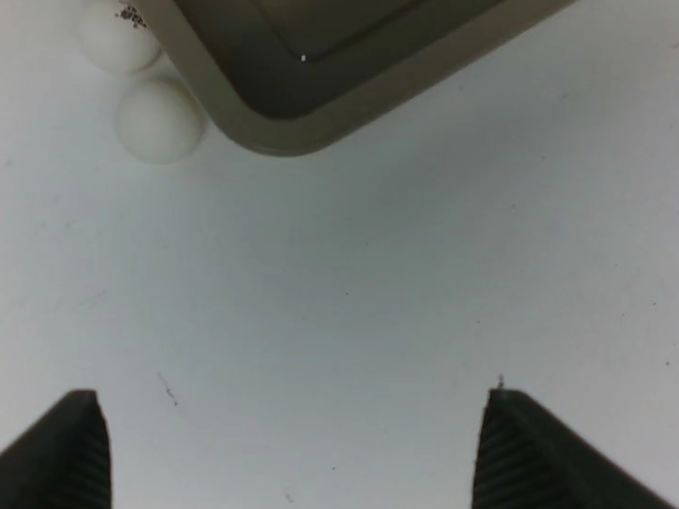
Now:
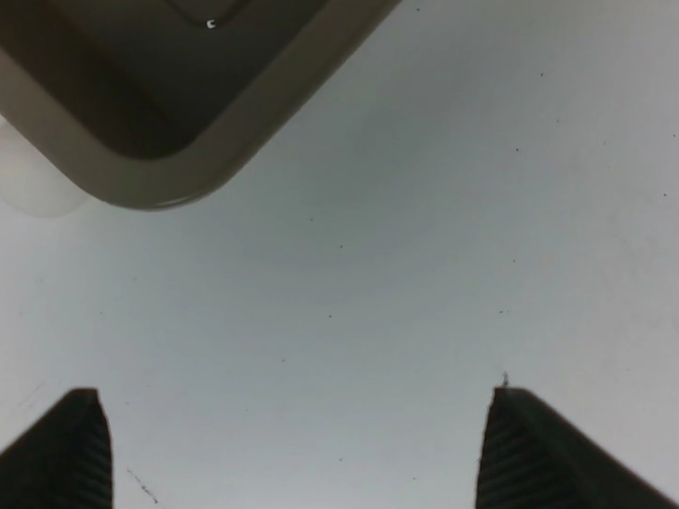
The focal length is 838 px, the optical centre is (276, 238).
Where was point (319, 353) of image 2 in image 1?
[331, 320]
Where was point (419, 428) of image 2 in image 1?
[395, 396]
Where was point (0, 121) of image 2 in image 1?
[124, 85]
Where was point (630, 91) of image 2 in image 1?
[605, 186]
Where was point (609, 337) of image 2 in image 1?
[553, 361]
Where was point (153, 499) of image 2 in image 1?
[171, 402]
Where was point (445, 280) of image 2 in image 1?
[439, 289]
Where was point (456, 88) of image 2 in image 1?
[478, 151]
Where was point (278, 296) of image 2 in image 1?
[309, 270]
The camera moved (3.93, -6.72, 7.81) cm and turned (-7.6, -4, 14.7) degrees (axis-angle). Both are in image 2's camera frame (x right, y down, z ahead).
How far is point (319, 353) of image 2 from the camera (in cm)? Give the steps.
Match in image 1: (331, 320)
Lens distortion: small
With the camera's turn undone = (331, 320) rotated by (7.6, 4, -14.7) degrees = (394, 186)
Disparity in y = 186 - 353 = -167 px
Pixels from centre = 186 - 238 = -52 px
Depth = (focal length * move down - pixels from centre * move ahead) / disparity = (838 * (-6.72) - (-52) * 7.81) / (-167) = (-5631.36 - (-406.12)) / (-167) = -5225.24 / (-167) = 31.3 cm
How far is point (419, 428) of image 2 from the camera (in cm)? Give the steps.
Match in image 1: (395, 396)
Lens distortion: small
With the camera's turn undone = (395, 396) rotated by (7.6, 4, -14.7) degrees = (475, 243)
Disparity in y = 243 - 428 = -185 px
Pixels from centre = 243 - 238 = 5 px
Depth = (focal length * move down - pixels from centre * move ahead) / disparity = (838 * (-6.72) - 5 * 7.81) / (-185) = (-5631.36 - 39.05) / (-185) = -5670.41 / (-185) = 30.7 cm
